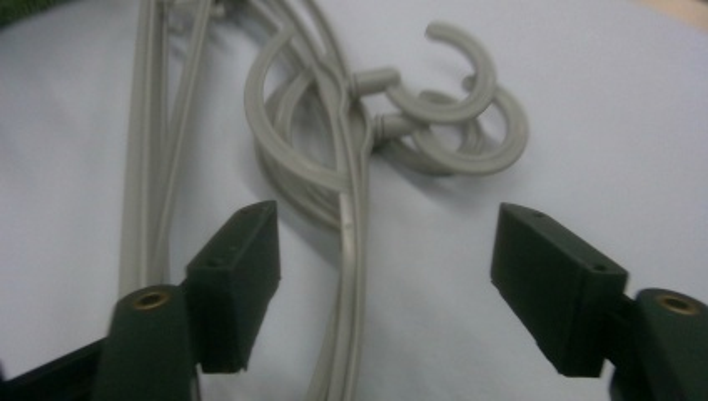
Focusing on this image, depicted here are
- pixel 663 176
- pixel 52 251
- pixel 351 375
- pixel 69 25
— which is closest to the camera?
pixel 351 375

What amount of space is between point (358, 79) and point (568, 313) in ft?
0.499

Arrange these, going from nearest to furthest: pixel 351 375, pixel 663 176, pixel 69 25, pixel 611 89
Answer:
pixel 351 375
pixel 663 176
pixel 611 89
pixel 69 25

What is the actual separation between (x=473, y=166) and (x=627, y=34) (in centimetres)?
20.9

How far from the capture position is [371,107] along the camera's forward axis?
23.5cm

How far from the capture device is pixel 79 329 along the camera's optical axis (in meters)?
0.162

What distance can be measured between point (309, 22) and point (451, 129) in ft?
0.467

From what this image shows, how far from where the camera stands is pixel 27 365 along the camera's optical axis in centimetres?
15.5

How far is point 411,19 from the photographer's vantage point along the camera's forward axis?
28.5 cm

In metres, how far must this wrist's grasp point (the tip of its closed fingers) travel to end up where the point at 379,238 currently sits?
0.077

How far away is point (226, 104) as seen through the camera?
23.5 cm

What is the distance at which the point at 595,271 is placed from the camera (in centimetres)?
6.8

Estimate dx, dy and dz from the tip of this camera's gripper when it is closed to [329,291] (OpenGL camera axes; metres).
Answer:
(-0.020, -0.037, -0.061)

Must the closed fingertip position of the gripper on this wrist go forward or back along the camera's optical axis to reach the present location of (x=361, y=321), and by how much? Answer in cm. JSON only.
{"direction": "forward", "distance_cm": 4.9}

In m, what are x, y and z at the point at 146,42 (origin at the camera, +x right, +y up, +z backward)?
(-0.151, 0.115, -0.262)

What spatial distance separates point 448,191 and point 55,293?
20.3 cm

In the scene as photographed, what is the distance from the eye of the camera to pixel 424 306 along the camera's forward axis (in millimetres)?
171

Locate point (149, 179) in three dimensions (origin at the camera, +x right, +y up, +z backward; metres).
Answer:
(-0.113, 0.011, -0.201)

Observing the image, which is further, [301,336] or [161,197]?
[161,197]

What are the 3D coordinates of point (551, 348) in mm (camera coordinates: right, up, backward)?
(42, -32, -77)

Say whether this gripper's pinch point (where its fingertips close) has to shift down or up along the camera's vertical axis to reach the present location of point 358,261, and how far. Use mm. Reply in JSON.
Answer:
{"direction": "down", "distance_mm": 21}

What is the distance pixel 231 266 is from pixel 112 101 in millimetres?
227

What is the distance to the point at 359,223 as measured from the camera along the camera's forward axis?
170 millimetres

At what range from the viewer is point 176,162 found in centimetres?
20.9

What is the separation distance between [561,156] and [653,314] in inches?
7.07

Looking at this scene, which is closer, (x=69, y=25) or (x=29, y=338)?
(x=29, y=338)

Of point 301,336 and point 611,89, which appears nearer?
point 301,336
